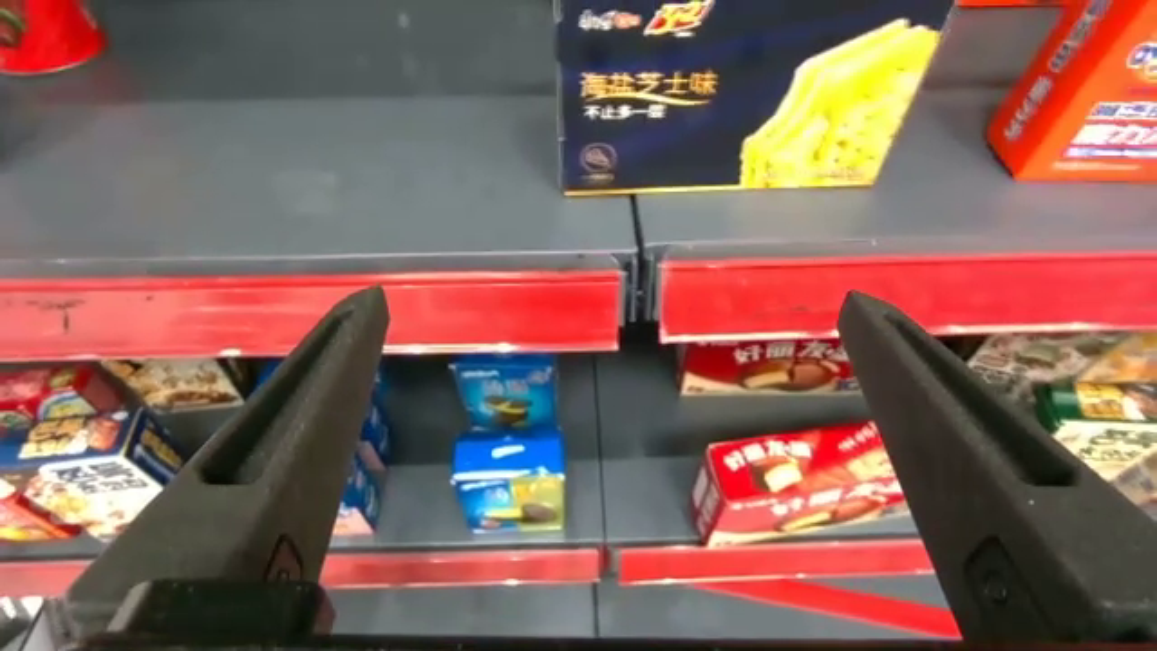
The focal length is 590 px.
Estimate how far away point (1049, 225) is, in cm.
27.6
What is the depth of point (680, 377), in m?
0.69
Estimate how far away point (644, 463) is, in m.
0.64
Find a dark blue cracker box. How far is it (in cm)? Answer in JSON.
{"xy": [508, 478], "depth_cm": 50.9}
